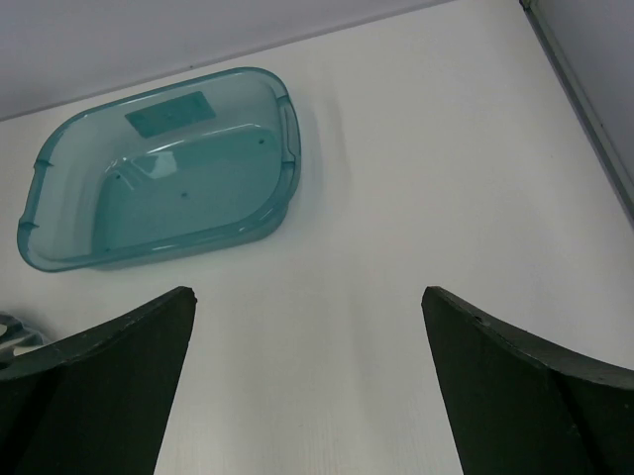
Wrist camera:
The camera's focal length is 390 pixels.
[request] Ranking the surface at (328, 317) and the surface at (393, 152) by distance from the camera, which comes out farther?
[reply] The surface at (393, 152)
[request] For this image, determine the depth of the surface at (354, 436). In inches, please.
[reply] 14.8 inches
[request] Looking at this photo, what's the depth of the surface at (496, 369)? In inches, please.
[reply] 3.6 inches
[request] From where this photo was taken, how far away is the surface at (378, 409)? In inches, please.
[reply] 15.0 inches
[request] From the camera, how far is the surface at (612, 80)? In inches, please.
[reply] 17.2 inches
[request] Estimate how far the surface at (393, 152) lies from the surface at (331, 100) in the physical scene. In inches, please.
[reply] 5.4 inches
